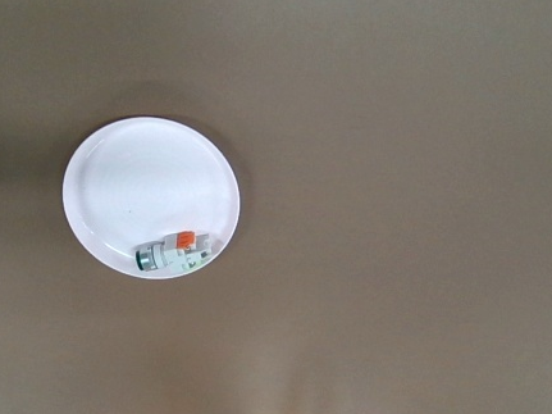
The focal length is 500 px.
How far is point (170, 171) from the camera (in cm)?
51.9
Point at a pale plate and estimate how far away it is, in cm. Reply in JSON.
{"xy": [146, 178], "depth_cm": 52.2}
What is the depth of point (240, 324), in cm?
63.5
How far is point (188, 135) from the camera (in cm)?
49.7
